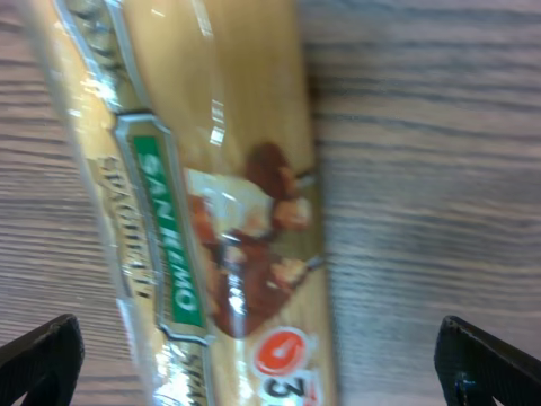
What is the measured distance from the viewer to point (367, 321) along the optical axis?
0.158m

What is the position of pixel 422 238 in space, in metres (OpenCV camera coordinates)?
(0.058, 0.014, 0.141)

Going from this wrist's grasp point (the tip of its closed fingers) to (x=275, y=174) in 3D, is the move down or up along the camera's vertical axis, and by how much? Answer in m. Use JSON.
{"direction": "up", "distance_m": 0.043}

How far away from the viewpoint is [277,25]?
0.093 meters

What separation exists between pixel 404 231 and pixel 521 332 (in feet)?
0.217

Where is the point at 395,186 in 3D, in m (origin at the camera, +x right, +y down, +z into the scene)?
(0.045, -0.006, 0.135)

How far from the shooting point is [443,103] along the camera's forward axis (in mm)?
123

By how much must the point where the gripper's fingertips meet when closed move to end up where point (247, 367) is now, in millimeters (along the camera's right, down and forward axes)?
(-4, 20, 26)

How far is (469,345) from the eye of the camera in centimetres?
8.2

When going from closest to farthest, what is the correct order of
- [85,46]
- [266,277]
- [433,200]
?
[85,46] → [266,277] → [433,200]

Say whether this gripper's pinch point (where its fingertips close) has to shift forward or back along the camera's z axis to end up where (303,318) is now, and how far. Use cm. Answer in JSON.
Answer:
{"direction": "forward", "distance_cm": 2.7}

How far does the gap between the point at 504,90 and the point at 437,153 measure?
0.027m

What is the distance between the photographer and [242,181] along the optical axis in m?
0.100

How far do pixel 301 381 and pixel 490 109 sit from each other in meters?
0.112

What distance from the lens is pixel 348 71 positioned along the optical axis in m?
0.123

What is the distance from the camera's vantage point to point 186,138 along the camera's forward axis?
9.6 centimetres

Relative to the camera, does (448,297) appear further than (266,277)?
Yes

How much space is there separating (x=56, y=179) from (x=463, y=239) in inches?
6.51

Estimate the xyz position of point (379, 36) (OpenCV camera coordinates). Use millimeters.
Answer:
(35, -53, 118)

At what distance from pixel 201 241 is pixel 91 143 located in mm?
44

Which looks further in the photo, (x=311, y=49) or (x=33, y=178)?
(x=33, y=178)

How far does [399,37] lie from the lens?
0.117 m

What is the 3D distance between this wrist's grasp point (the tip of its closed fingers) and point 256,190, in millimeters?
39

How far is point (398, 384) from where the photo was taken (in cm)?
16.9

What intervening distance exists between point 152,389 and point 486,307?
13.6 centimetres

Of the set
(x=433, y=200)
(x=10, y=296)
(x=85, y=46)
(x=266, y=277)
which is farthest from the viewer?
(x=10, y=296)
